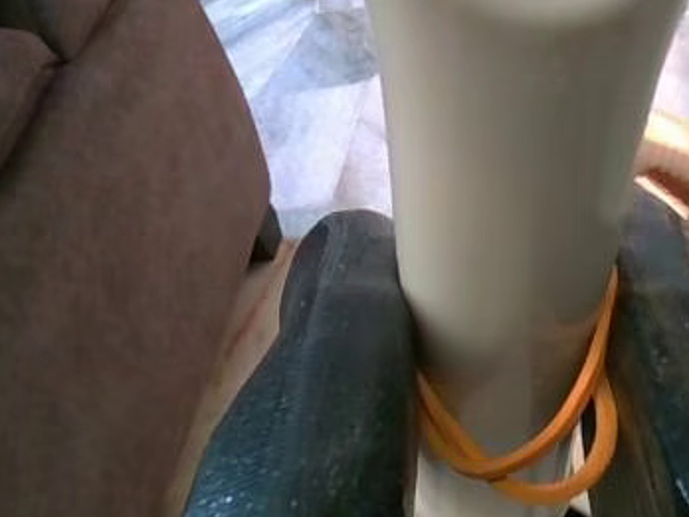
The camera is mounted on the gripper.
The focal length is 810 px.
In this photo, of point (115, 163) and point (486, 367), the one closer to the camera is point (486, 367).
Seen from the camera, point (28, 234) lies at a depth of 0.706 meters.
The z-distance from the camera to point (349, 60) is 1.461 meters.
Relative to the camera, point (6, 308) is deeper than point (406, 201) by 0.610 meters.
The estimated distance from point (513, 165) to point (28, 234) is 0.700 meters.
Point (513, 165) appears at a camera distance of 0.062 meters.
